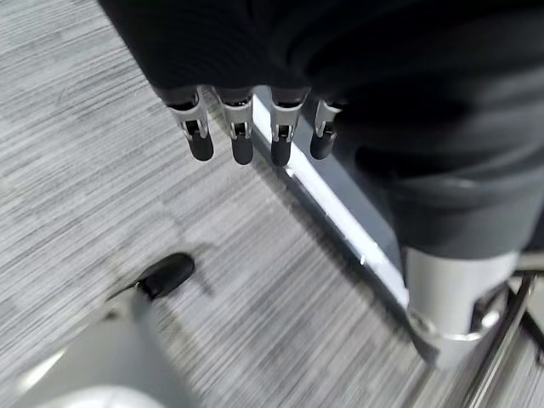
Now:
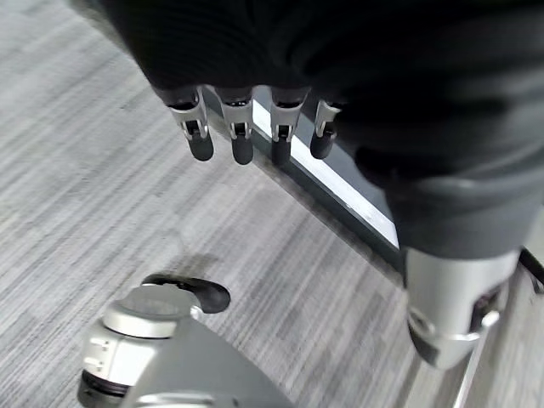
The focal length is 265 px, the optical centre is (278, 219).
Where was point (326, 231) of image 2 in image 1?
[329, 267]
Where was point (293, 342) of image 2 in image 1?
[274, 376]
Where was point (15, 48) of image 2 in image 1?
[53, 34]
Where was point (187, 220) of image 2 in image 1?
[189, 232]
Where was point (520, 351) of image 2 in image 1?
out of view
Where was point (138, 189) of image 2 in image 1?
[146, 192]
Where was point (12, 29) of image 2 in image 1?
[54, 14]
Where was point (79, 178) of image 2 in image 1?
[90, 173]
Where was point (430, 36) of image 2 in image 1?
on the gripper
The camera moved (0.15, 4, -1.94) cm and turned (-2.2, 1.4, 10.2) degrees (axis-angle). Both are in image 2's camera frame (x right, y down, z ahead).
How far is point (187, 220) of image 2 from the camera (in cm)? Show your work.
In image 1: (189, 232)
Lens distortion: small
With the camera's turn undone = (189, 232) rotated by (2.2, -1.4, -10.2) degrees = (185, 238)
Parallax in y = 238 - 220 = 18 px
Pixels from centre = 238 - 219 = 19 px
Depth = (focal length × move down - pixels from centre × move ahead) / parallax = (265 × 4 - 19 × (-1.94)) / 18 = (1060 - (-36.86)) / 18 = 1096.86 / 18 = 60.9 cm
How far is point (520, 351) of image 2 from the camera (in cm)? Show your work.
In image 1: out of view, so can't triangulate
Depth by eye ≈ 86.4 cm
